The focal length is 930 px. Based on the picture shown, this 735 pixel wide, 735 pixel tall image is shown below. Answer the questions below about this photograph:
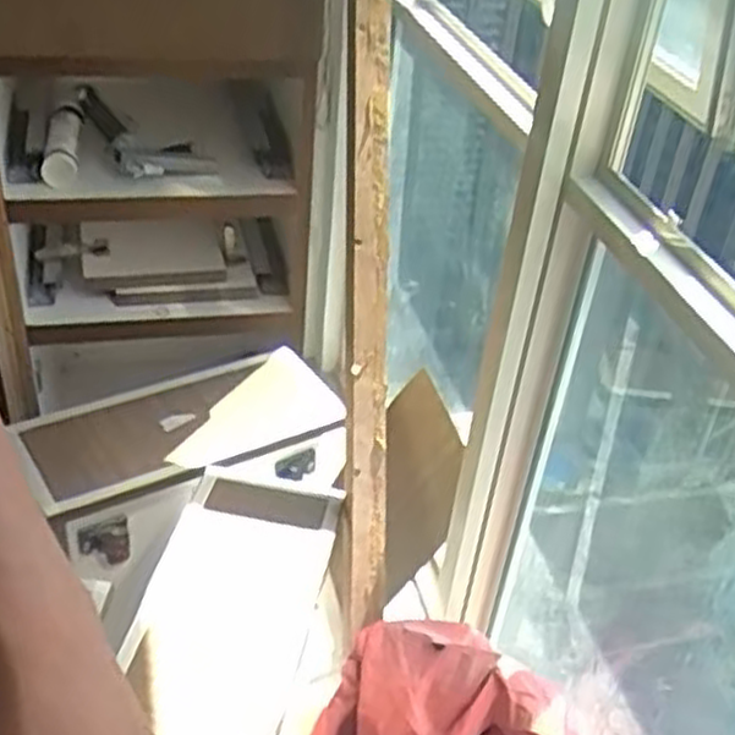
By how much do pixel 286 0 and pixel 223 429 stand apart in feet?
1.932

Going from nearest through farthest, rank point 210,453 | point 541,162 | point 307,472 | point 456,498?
point 541,162
point 210,453
point 307,472
point 456,498

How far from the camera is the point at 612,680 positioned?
3.793ft

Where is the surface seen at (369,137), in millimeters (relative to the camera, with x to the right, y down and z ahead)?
(3, -272, 1103)

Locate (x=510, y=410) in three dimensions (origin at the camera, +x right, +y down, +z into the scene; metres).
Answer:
(0.220, 0.066, 1.417)

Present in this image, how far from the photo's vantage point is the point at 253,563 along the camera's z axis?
4.053 feet

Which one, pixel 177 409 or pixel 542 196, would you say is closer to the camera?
pixel 542 196

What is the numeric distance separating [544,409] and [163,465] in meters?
0.548

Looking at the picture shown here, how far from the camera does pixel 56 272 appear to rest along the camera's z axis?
1.509 meters

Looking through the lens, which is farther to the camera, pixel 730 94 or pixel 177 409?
pixel 177 409

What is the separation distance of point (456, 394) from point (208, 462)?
0.494 m

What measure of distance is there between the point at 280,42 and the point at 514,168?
0.349 meters

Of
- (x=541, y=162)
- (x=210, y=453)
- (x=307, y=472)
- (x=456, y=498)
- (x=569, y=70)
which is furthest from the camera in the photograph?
(x=456, y=498)

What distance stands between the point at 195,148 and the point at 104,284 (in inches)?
10.51

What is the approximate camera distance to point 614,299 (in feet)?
4.115

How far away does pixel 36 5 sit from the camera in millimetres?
1159

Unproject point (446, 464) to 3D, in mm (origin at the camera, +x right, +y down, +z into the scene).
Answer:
(139, 169, 1609)

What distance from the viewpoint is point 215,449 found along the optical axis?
4.299 ft

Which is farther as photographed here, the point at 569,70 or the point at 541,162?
the point at 541,162

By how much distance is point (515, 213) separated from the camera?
1244 millimetres

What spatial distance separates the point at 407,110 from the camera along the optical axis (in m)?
1.538

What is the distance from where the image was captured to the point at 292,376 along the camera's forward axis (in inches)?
57.65

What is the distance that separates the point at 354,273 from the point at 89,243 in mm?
583
